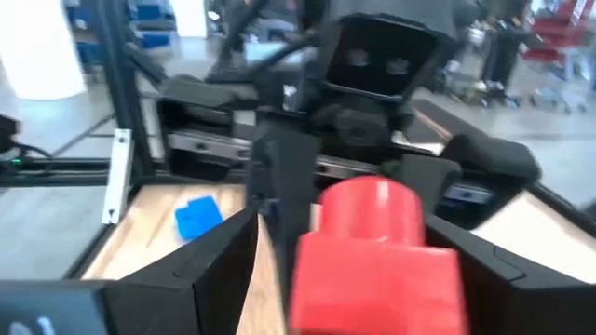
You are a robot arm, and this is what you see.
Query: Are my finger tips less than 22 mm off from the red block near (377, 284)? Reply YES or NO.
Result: NO
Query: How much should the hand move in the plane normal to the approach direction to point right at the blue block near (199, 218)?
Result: left by 155 mm; down by 156 mm
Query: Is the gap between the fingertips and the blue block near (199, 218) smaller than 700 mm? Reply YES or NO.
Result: YES
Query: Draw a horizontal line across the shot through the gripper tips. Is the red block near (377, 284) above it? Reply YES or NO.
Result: NO
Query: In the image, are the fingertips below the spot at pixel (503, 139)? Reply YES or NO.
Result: YES
